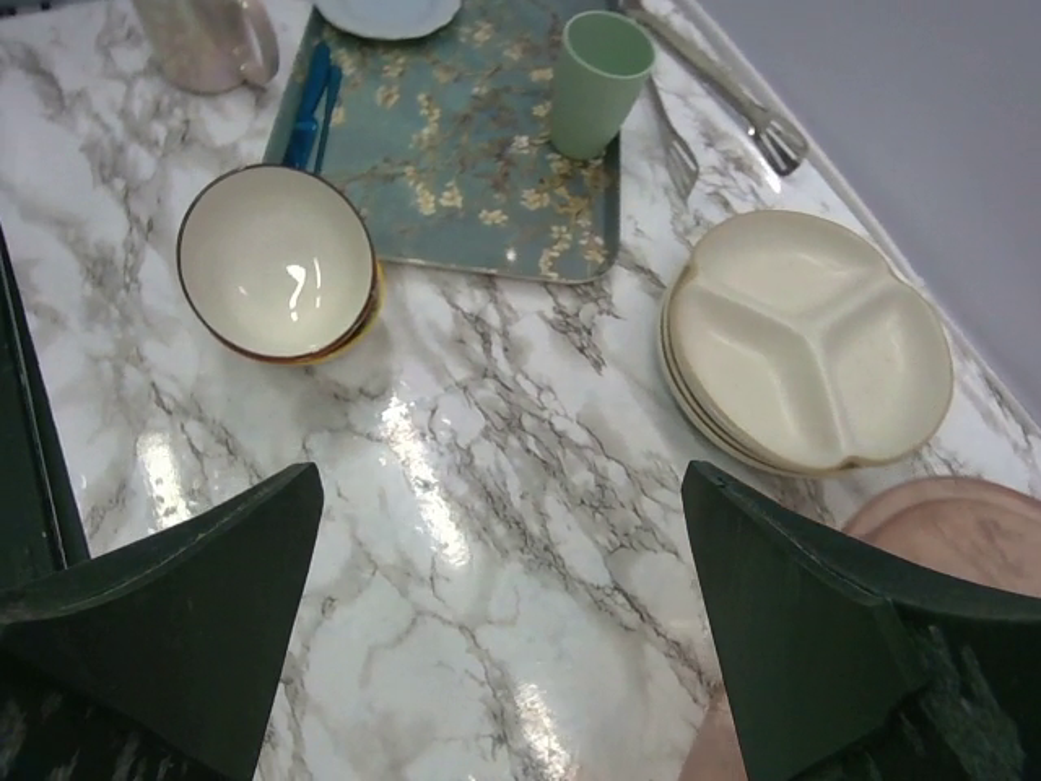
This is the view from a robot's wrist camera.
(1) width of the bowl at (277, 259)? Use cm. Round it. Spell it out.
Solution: Eleven centimetres.
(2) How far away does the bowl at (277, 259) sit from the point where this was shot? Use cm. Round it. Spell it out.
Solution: Thirty-nine centimetres.
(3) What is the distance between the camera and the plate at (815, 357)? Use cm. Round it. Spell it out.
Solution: Forty-five centimetres.
